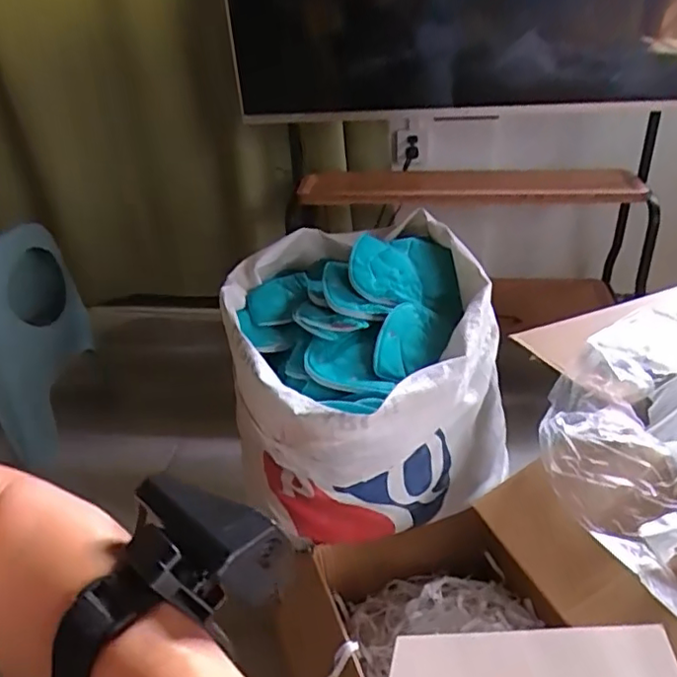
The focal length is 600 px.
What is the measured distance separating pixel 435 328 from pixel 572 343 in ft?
0.84

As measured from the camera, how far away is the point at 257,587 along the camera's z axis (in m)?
0.24

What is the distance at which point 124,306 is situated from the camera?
1.92 meters

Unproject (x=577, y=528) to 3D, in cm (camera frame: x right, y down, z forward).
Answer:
(24.1, 19.1, 60.9)

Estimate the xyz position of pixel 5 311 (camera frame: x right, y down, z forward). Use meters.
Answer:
(-0.706, -0.058, 1.282)

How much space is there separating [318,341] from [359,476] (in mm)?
180

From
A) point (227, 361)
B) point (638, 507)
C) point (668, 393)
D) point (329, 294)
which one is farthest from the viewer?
point (227, 361)

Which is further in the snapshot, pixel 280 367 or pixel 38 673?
pixel 280 367

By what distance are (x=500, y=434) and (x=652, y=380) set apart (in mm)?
228

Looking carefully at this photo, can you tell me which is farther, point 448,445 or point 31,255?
point 31,255

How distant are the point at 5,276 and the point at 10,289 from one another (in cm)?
3.0

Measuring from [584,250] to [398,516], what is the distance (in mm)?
1209

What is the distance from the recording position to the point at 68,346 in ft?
4.41

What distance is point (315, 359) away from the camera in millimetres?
737

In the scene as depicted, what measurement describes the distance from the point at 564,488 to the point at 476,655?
362 millimetres

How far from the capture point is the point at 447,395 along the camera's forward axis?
0.67 meters

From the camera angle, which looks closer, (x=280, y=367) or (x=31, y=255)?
(x=280, y=367)

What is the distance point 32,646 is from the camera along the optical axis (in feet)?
0.80

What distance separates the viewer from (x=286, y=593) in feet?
2.82

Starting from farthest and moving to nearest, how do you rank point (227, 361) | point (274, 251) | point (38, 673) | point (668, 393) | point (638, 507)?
point (227, 361) > point (274, 251) > point (668, 393) > point (638, 507) > point (38, 673)

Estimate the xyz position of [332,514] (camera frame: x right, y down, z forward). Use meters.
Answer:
(-0.008, 0.218, 0.748)

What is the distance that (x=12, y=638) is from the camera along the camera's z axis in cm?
25.0

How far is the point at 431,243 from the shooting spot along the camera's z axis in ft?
3.04
